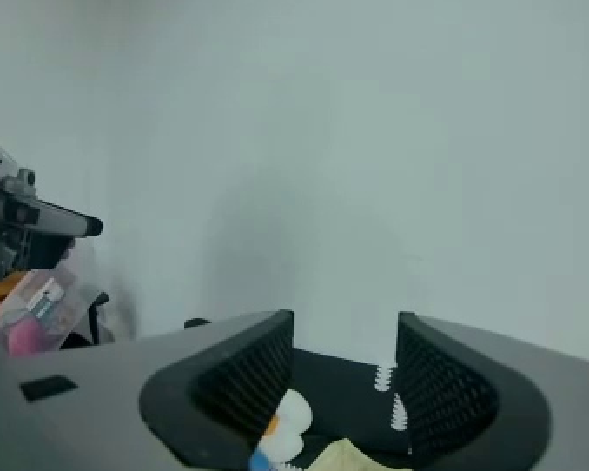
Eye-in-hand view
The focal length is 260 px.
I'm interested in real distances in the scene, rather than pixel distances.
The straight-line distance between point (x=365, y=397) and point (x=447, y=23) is 1162 millimeters.
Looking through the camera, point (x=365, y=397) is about 772 millimeters away.
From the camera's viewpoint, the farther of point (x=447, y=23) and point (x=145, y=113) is point (x=145, y=113).
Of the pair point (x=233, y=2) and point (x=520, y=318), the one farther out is point (x=233, y=2).
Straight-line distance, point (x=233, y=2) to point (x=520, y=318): 1493 millimeters.
